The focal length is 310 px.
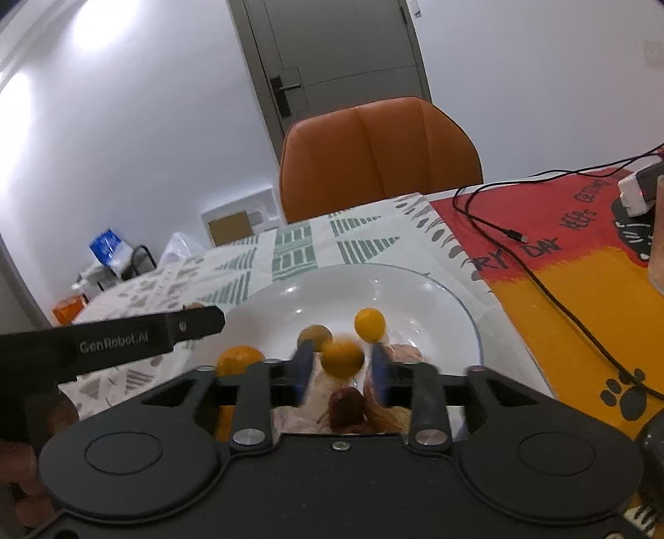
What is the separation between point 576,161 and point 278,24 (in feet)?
4.798

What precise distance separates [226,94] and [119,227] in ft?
3.535

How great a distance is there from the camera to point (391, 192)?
72.5 centimetres

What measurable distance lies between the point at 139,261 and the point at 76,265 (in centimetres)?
71.7

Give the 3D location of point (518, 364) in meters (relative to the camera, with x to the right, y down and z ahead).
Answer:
(0.109, 0.056, 0.163)

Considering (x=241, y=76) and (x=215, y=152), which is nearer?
(x=241, y=76)

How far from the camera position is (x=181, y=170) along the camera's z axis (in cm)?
150.3

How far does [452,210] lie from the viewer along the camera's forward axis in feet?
1.328

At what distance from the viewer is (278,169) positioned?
1.571 meters

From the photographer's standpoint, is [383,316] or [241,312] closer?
[383,316]

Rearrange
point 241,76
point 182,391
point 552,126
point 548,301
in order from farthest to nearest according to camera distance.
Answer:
point 241,76, point 552,126, point 548,301, point 182,391

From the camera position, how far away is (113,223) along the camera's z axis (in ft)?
5.206

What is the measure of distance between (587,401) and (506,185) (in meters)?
0.393

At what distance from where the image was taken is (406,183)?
71.4 cm

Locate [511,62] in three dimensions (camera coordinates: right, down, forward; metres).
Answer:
(0.529, -0.658, 0.688)

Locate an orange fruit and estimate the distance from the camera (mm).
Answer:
(342, 357), 128 mm

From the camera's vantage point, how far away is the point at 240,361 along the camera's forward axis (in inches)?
7.81

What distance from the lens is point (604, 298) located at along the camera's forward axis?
0.197m
